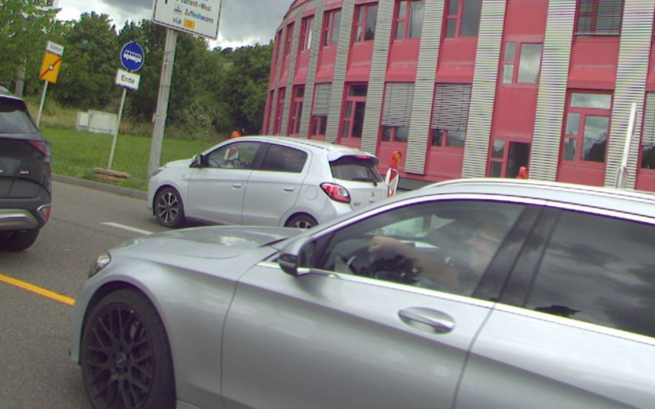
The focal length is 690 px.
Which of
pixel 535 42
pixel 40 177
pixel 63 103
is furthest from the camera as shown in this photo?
pixel 63 103

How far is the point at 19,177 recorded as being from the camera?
247 inches

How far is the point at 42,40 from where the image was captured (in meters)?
19.8

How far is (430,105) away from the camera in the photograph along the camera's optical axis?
2195 cm

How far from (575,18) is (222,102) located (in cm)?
5012

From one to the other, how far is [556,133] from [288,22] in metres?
15.1

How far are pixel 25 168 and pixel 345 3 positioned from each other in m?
20.6

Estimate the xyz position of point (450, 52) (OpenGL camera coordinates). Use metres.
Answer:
(3.96, 4.70, -21.70)

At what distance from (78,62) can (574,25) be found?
51247mm

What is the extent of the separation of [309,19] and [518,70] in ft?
35.4

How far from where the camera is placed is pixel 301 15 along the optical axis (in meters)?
28.6

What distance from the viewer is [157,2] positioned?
14.4 metres

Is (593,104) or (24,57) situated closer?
(24,57)

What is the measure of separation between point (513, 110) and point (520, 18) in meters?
2.70

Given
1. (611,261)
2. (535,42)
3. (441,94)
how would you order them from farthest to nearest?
(441,94) → (535,42) → (611,261)

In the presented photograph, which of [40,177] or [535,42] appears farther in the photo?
[535,42]

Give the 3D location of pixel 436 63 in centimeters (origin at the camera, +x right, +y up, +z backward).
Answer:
(353, 436, -2187)

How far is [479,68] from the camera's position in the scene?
20819 millimetres

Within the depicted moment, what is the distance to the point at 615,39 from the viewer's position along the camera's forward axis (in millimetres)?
18544

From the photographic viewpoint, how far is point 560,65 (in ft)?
63.4

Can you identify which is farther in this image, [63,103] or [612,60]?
[63,103]

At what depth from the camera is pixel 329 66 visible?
26.3m

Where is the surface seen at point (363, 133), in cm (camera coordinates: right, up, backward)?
(129, 243, -2404)
